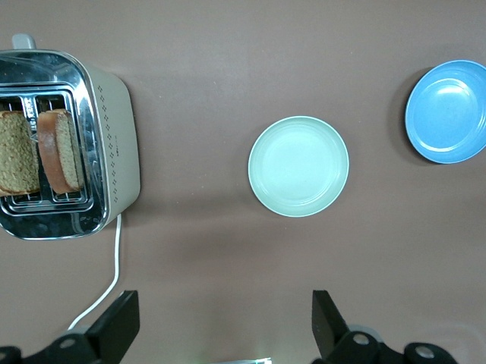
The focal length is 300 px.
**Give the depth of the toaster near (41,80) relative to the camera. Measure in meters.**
0.361 meters

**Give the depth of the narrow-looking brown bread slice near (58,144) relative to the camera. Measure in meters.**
0.343 meters

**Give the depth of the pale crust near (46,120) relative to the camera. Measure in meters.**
0.339 meters

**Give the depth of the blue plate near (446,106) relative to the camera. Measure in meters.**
0.584 meters

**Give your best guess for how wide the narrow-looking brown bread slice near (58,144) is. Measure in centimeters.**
5.0 centimeters

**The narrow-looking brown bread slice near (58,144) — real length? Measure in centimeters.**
9.9 centimeters

